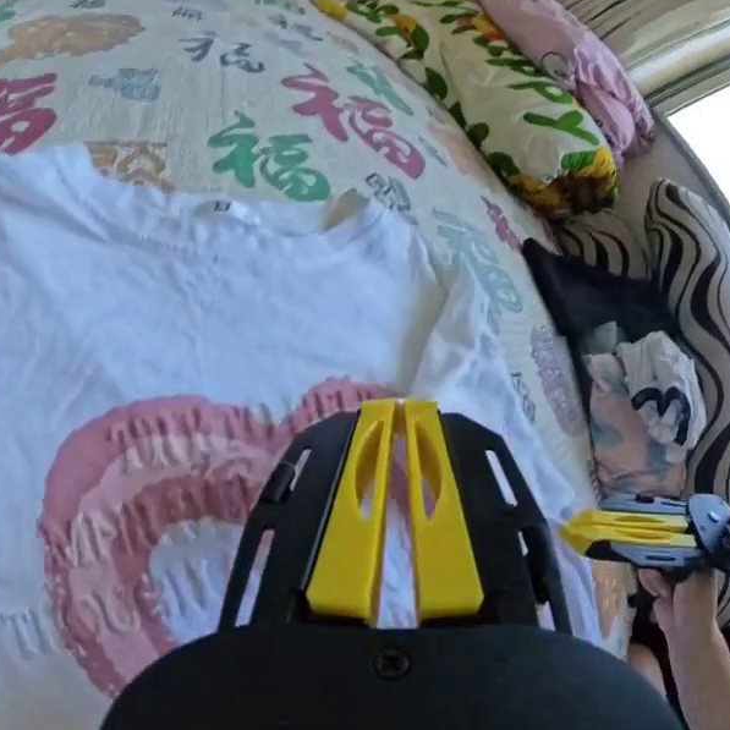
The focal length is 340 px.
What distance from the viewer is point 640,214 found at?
69.3 cm

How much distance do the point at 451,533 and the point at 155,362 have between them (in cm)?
13.5

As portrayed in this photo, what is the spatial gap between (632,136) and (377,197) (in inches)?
36.74

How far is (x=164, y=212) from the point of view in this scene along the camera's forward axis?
6.50 inches

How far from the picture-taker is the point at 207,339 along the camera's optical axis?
154 millimetres

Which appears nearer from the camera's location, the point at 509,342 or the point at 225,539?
the point at 225,539

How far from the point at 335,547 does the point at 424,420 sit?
5.2 centimetres

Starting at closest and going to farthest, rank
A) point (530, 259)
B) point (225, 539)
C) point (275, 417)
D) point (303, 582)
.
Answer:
point (303, 582)
point (225, 539)
point (275, 417)
point (530, 259)

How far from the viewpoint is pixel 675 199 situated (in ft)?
1.644

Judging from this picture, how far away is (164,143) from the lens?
18.5cm

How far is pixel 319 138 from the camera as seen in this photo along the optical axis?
0.927 feet

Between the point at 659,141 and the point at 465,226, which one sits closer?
the point at 465,226

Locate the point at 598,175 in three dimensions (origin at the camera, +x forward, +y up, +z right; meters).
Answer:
(0.590, 0.439, 0.505)

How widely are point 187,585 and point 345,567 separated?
0.098 meters

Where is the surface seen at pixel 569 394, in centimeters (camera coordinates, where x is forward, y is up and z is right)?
(40.8, -3.6, 27.4)

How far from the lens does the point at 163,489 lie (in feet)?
0.396

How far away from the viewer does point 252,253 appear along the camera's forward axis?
18.5 cm

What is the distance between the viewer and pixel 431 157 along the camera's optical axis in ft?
1.398

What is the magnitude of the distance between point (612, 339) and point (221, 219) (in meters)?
0.542

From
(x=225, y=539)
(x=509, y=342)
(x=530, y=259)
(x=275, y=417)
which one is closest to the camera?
(x=225, y=539)

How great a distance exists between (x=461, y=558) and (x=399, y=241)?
238mm

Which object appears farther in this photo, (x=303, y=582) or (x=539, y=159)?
(x=539, y=159)

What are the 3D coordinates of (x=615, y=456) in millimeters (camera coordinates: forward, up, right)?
(382, -123, 345)
